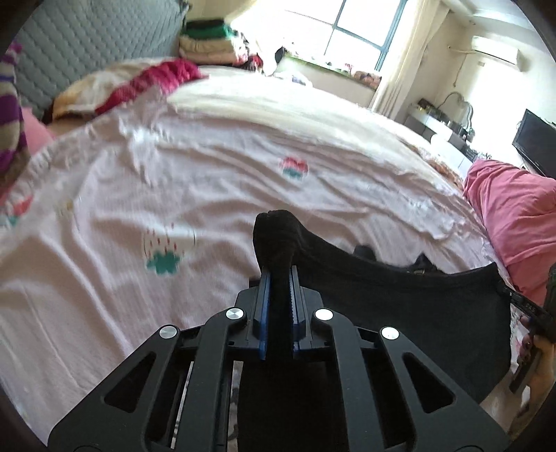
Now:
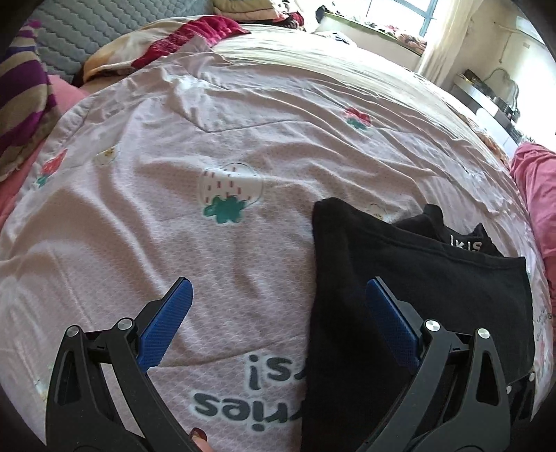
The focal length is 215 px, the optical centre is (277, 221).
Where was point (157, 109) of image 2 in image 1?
[111, 163]
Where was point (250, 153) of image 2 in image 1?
[187, 209]
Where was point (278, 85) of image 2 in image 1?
[221, 139]
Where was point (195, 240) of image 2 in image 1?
[139, 288]
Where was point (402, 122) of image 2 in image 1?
[342, 165]
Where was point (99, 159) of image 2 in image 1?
[62, 211]
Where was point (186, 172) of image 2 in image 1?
[132, 228]
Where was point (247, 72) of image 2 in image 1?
[195, 125]
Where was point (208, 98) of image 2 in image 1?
[157, 153]
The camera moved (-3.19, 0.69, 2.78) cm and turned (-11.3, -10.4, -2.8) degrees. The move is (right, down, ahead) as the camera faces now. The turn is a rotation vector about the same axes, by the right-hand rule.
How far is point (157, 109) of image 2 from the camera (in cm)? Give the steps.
Same point in image 1: (111, 163)
Lens distortion: too large to triangulate
Depth by eye ≈ 23.4 cm
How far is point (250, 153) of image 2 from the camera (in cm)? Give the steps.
Same point in image 1: (187, 209)
Lens distortion: too large to triangulate
Depth by eye ≈ 21.3 cm
